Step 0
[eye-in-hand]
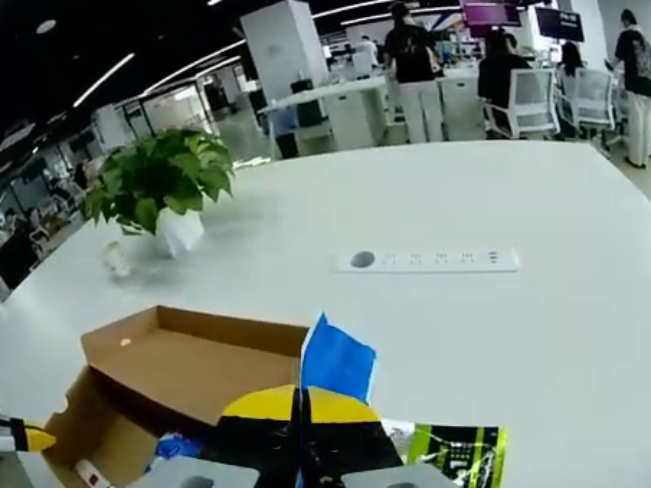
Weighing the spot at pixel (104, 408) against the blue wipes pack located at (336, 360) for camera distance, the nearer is the blue wipes pack located at (336, 360).
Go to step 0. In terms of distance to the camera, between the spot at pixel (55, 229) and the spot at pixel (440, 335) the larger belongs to the spot at pixel (55, 229).
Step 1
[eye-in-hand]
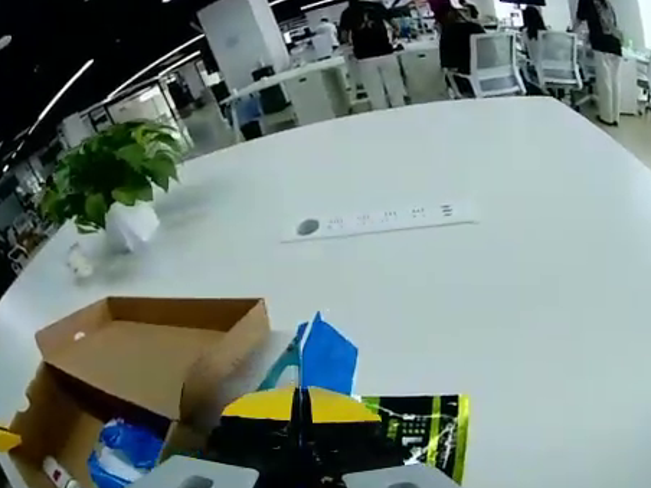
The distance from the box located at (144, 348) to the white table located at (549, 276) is 48 cm.
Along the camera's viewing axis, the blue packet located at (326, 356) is 13 cm out.
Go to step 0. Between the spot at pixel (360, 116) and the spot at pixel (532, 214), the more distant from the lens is the spot at pixel (360, 116).
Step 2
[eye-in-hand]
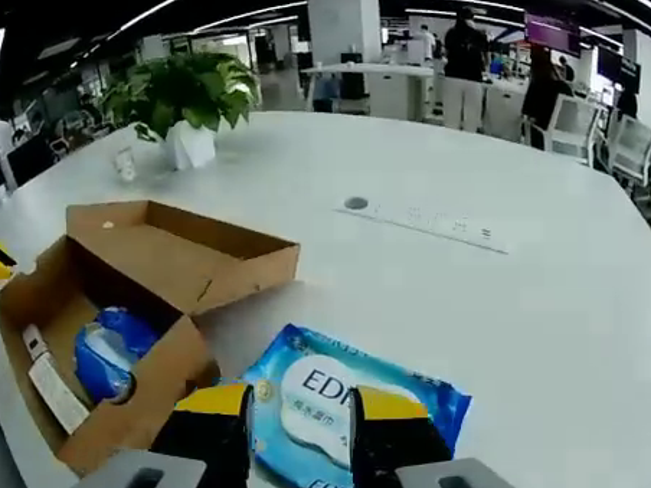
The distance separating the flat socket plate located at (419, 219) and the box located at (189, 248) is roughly 33 cm.
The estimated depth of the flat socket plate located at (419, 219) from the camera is 45 cm.
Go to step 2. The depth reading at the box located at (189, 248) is 37 cm.
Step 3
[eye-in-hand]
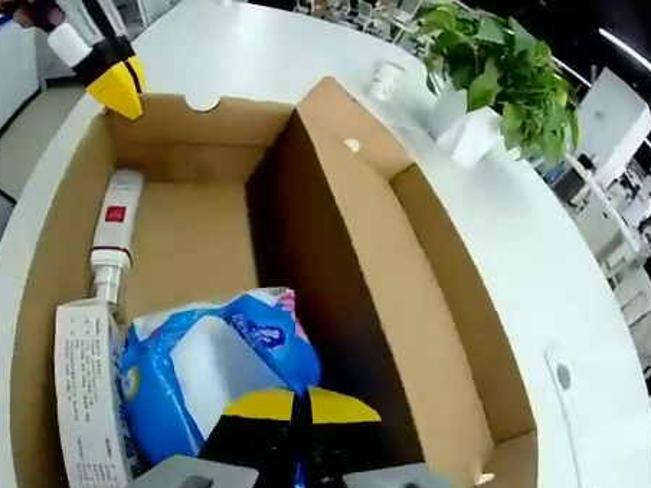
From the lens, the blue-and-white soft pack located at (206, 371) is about 11 cm away.
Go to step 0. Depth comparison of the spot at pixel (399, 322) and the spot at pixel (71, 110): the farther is the spot at pixel (71, 110).
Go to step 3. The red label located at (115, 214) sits 17 cm from the camera.
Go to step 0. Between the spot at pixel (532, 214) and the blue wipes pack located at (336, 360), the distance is 53 cm.
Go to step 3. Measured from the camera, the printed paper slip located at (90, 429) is 7 cm away.
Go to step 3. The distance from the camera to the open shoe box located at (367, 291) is 14 cm.
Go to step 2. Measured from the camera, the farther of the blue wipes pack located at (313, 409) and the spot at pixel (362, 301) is the spot at pixel (362, 301).
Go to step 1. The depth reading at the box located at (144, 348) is 30 cm.
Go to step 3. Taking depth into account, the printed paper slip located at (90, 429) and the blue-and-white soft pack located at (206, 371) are 6 cm apart.
